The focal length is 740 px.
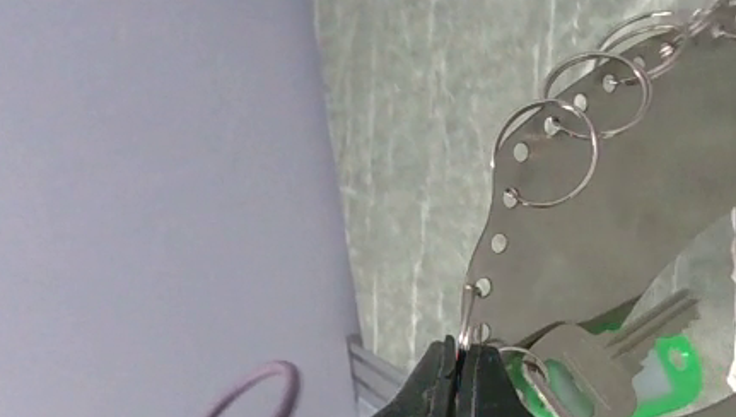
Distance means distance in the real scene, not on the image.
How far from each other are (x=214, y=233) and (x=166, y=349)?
12.2 cm

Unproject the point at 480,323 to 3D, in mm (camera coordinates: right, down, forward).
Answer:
(23, 24, 150)

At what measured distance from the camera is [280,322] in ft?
2.629

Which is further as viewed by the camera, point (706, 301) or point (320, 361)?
point (320, 361)

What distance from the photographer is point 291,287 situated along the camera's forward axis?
803 mm

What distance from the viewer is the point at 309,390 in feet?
2.692

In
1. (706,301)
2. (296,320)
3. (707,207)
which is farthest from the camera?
(296,320)

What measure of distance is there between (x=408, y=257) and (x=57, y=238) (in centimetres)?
31.3

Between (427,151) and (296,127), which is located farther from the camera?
(296,127)

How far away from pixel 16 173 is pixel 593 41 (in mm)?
516

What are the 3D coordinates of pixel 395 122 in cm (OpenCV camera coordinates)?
(2.6, -7.3, 65.0)

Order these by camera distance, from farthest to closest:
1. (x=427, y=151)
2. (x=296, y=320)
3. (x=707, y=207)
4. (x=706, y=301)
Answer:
(x=296, y=320) > (x=427, y=151) > (x=706, y=301) > (x=707, y=207)

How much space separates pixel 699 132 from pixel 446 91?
0.406 meters

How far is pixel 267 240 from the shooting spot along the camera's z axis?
0.789 metres

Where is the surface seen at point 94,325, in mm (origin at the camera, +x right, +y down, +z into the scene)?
(-248, 110, 728)

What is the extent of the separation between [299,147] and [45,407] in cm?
33.8

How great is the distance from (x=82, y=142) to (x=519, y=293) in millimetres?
635

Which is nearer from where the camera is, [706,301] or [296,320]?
[706,301]

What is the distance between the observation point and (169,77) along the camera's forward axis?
74.2 cm

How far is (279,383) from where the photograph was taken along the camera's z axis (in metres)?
0.807

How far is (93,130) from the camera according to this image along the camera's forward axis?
720 mm

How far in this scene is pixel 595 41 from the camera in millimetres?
406

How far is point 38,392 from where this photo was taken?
2.341ft
